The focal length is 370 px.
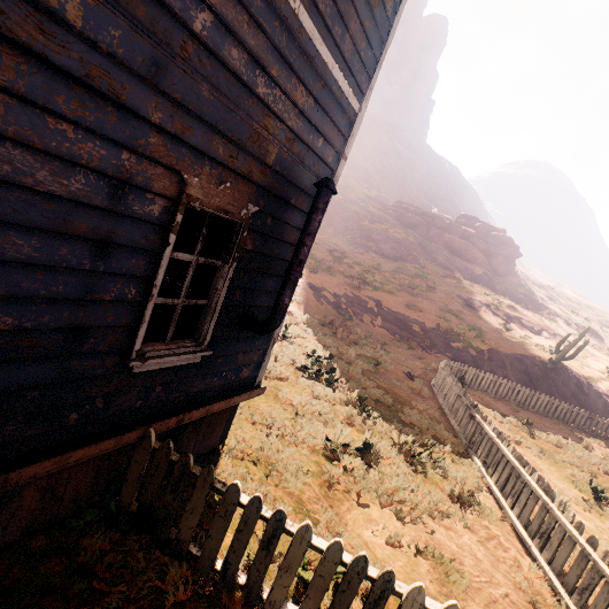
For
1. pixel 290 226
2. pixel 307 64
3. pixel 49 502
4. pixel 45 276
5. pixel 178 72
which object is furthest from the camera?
pixel 290 226

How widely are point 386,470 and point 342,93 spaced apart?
19.3ft

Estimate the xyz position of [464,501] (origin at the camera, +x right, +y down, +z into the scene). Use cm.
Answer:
(286, 352, 648)

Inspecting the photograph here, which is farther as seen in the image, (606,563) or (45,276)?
(606,563)

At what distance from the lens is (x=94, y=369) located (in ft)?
9.44

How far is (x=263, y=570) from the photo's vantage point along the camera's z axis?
3252 millimetres

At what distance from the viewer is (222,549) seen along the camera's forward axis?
12.8 ft

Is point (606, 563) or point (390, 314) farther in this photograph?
point (390, 314)

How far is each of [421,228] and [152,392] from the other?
43.9m

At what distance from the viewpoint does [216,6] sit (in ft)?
8.35

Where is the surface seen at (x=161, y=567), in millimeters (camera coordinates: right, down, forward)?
(-1290, 2376, 3306)

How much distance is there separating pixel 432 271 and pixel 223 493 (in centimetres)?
3463

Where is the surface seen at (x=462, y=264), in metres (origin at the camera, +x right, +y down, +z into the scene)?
(17.50, -4.35, 40.51)

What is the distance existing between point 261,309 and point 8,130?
3.12 metres

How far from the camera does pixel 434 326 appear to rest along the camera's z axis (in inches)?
875

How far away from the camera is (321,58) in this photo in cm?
372

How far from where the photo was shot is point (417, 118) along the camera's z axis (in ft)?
248

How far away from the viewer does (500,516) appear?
6.55 metres

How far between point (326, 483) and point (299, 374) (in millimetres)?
4484

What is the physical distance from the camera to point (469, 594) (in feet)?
14.9

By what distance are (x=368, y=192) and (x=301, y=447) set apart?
171 ft

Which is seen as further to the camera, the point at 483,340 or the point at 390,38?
the point at 483,340

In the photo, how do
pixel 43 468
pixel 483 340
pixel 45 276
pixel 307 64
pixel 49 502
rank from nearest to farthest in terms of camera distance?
pixel 45 276, pixel 43 468, pixel 49 502, pixel 307 64, pixel 483 340
